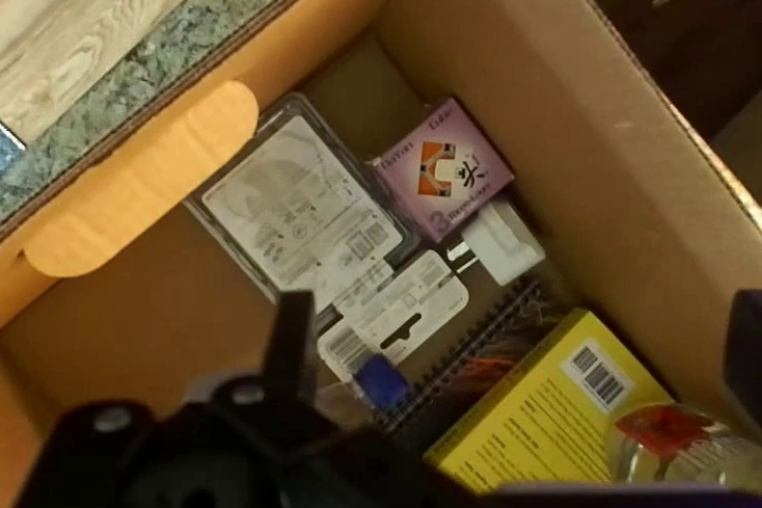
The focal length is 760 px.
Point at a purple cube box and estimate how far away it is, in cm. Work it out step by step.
Location: (442, 170)
Edges: (402, 205), (484, 135)
Size in pixels = √((484 - 402)² + (205 - 135)²) = 108 px
True size ≈ 6.3 cm
Distance from the camera = focal length × true size / size in pixels = 760 × 6.3 / 108 = 44.3 cm
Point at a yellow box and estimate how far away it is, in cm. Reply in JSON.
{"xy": [534, 432], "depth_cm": 48.6}
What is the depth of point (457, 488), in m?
0.088
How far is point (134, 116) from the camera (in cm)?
23.4
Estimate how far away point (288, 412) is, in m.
0.112
